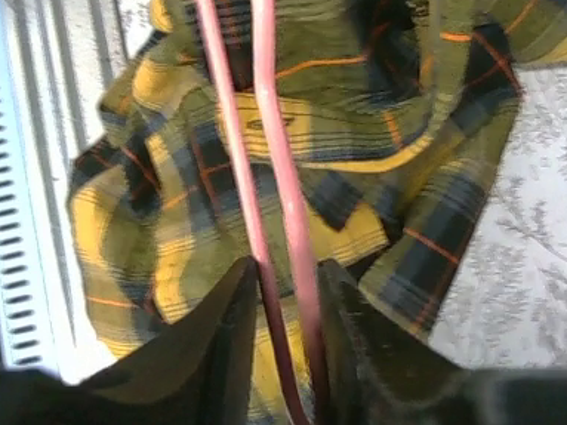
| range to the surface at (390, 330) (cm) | 9.5 |
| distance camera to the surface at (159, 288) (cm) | 31.6 |
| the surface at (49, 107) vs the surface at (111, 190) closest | surface at (111, 190) |
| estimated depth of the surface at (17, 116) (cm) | 44.4 |
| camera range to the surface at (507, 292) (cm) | 41.2 |
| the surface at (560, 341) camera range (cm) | 40.6 |
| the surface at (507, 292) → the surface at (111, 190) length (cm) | 28.0 |
